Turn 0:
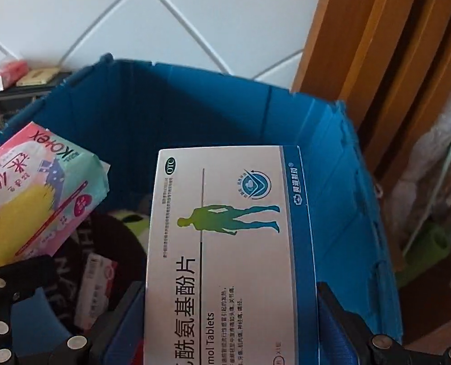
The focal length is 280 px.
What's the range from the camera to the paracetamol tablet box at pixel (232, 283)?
11 cm
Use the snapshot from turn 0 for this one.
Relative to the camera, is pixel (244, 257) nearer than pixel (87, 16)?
Yes
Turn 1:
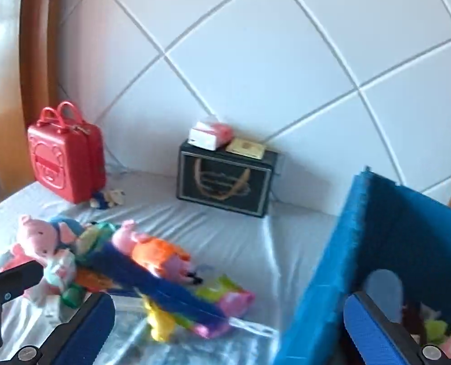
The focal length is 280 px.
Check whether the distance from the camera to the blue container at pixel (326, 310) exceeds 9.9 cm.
Yes
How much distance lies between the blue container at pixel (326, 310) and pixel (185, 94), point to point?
77 cm
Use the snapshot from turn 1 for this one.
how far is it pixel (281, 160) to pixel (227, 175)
19 cm
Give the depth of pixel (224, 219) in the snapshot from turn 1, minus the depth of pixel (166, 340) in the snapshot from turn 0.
71 cm
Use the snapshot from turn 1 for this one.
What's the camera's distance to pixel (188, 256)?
61 cm
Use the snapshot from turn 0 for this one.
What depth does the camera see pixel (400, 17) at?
48 cm
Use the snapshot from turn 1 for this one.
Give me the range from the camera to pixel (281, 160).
86 cm
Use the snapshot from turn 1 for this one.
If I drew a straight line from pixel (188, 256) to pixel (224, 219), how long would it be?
22 cm
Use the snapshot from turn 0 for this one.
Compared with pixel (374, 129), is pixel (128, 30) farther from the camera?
No
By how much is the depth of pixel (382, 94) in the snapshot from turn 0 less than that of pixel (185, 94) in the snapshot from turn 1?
17 cm
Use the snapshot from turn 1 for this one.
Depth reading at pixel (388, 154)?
76 cm
